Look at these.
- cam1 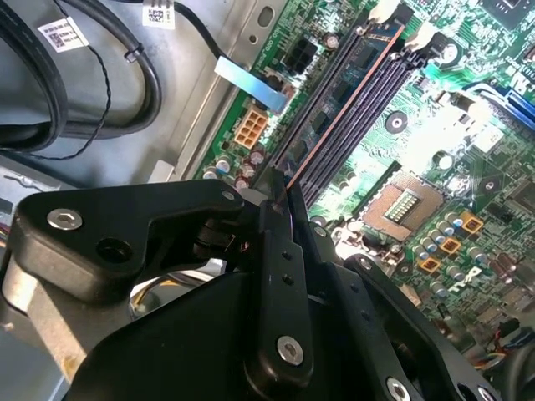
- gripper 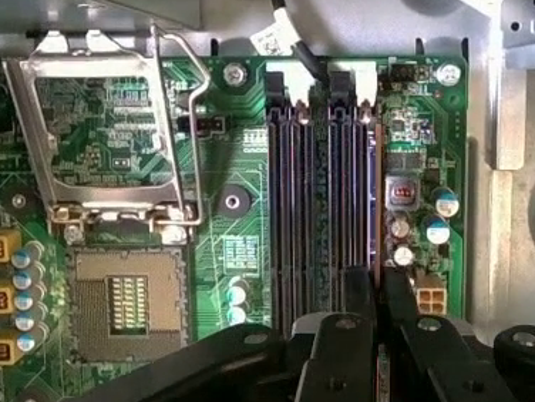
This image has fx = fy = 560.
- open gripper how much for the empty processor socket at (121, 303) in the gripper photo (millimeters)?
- 41 mm
